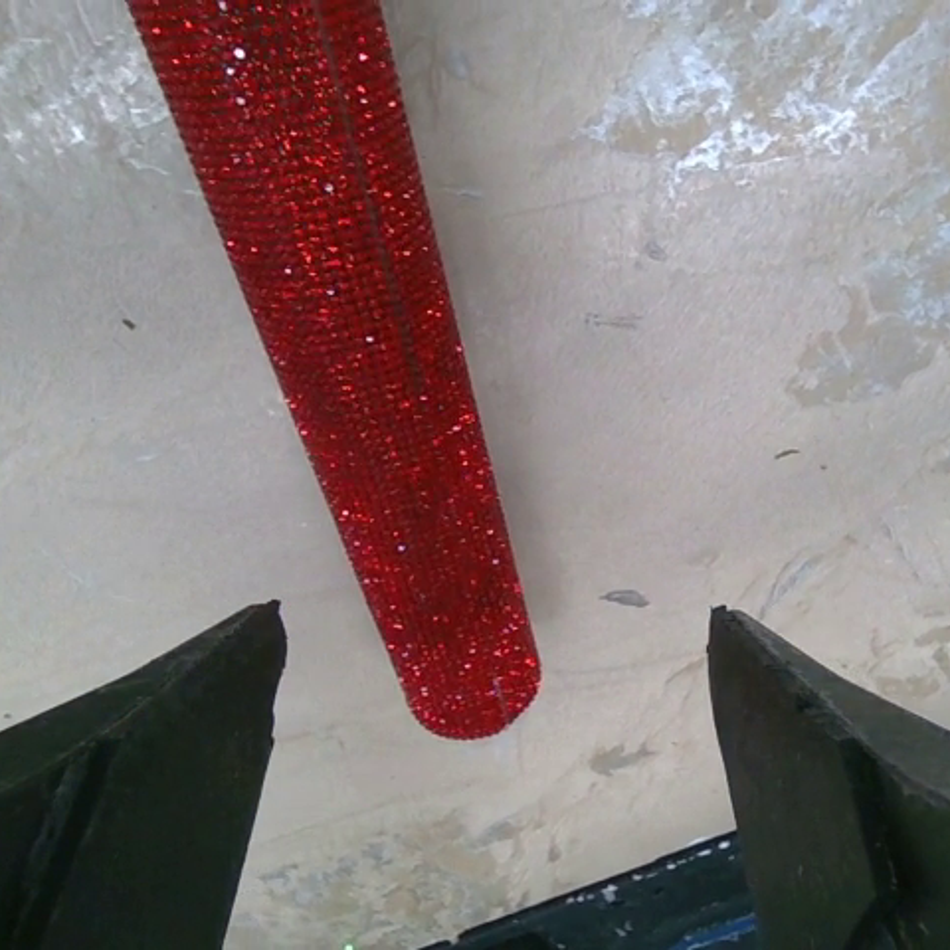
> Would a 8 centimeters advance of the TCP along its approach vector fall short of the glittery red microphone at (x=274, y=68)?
no
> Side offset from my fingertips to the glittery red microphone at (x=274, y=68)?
1.3 inches left
